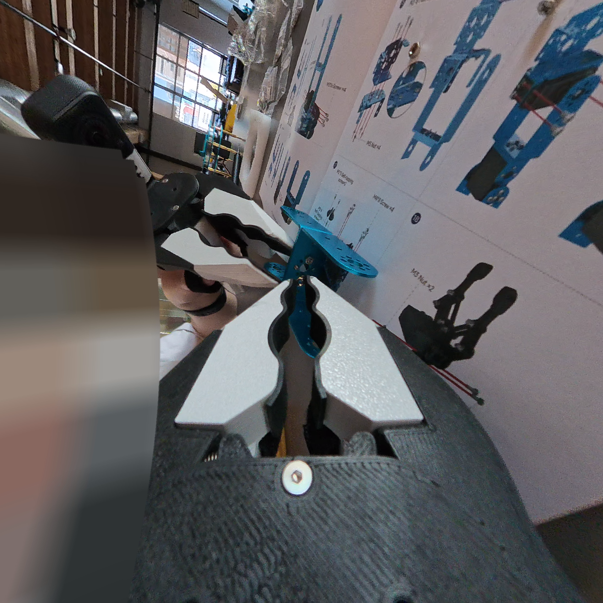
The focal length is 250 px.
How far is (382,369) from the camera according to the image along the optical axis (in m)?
0.08

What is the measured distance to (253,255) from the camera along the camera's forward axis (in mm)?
295

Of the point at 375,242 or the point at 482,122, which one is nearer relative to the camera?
the point at 482,122

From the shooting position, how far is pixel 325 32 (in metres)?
0.20

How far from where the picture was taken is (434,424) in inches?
2.50

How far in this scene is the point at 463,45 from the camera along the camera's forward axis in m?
0.10

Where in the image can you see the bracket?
[326, 254]

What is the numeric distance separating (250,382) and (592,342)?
0.09 meters

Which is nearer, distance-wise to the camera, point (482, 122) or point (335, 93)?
point (482, 122)

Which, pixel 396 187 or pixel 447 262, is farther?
pixel 396 187

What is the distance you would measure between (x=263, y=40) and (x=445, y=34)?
0.49 metres

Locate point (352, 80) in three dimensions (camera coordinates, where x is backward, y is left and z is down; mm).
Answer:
(-173, -35, -151)

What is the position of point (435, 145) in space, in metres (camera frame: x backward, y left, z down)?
(-0.111, -0.059, -0.069)

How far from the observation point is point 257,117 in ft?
1.31

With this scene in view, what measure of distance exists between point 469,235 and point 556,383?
2.10 inches

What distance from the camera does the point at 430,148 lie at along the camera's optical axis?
0.373 ft

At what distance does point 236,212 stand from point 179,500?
18.7cm

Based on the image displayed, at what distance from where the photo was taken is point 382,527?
0.04 metres
